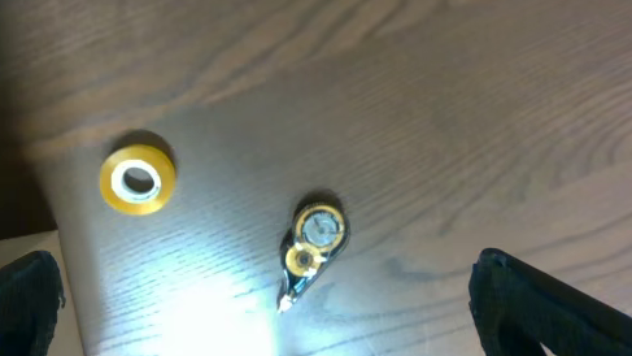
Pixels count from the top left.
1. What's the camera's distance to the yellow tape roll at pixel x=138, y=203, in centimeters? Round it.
33 cm
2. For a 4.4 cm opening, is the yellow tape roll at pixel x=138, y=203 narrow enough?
nope
